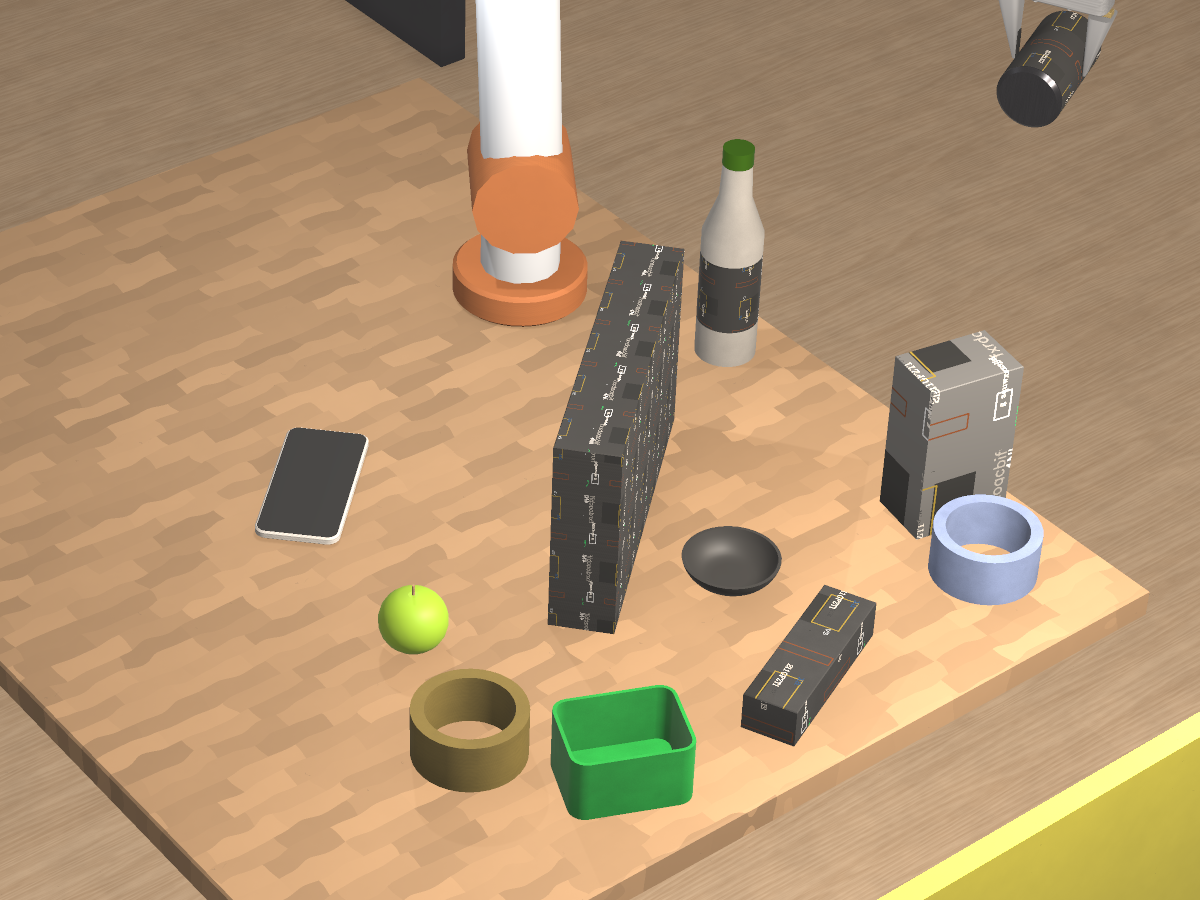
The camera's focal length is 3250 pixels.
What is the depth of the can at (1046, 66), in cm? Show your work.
Actual size ≈ 6.4 cm
Opposite edges: (1022, 49), (1076, 88)
Size in pixels = √((1076 − 1022)² + (88 − 49)²) = 67 px
Depth = focal length × actual size / size in pixels = 3250 × 6.4 / 67 = 310.4 cm
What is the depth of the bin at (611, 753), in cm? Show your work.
Actual size ≈ 12.1 cm
Opposite edges: (550, 763), (695, 741)
Size in pixels = √((695 − 550)² + (763 − 741)²) = 147 px
Depth = focal length × actual size / size in pixels = 3250 × 12.1 / 147 = 267.5 cm
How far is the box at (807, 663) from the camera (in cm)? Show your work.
Actual size ≈ 5.9 cm
Opposite edges: (780, 644), (837, 684)
Size in pixels = √((837 − 780)² + (684 − 644)²) = 70 px
Depth = focal length × actual size / size in pixels = 3250 × 5.9 / 70 = 273.9 cm
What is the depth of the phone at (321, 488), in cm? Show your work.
Actual size ≈ 7.9 cm
Opposite edges: (273, 473), (351, 498)
Size in pixels = √((351 − 273)² + (498 − 473)²) = 82 px
Depth = focal length × actual size / size in pixels = 3250 × 7.9 / 82 = 313.1 cm
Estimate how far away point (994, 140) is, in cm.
504.4
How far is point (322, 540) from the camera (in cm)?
290.7
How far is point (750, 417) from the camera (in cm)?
308.7
